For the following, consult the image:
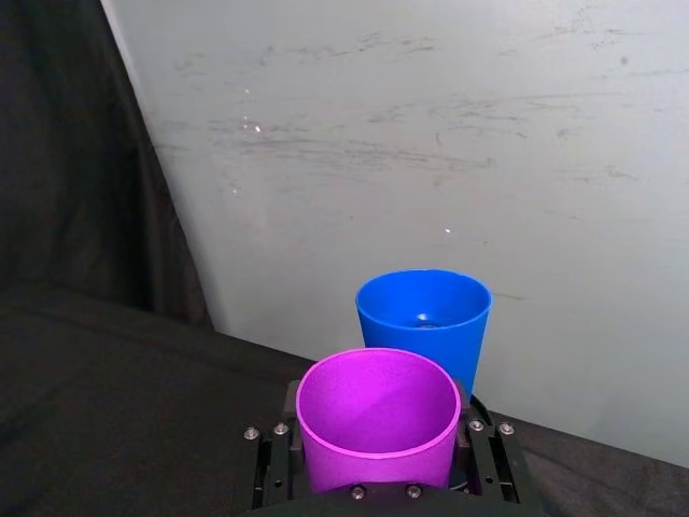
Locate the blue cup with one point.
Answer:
(422, 324)

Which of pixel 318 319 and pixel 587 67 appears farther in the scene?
pixel 318 319

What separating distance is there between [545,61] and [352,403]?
1.479 feet

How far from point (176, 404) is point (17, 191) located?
1.595ft

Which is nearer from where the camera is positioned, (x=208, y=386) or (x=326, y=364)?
(x=326, y=364)

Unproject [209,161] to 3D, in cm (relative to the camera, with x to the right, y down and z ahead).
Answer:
(-25.1, -18.3, 79.0)

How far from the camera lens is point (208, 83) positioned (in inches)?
27.92

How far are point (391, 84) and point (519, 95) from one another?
6.32 inches

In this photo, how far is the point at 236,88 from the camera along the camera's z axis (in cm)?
68.3

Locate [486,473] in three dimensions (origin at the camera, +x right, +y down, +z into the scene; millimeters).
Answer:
(42, 64, 125)

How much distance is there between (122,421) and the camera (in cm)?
39.1

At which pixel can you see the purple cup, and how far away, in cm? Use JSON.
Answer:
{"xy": [377, 414], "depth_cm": 16.4}

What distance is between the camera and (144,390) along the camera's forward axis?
1.404ft

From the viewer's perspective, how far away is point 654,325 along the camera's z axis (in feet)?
1.698

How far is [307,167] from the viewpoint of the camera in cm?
68.1

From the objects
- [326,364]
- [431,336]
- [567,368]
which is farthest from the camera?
[567,368]

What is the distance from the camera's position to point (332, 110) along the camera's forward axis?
0.612m

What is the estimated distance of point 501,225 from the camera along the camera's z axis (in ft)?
1.837

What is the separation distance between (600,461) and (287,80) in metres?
0.589
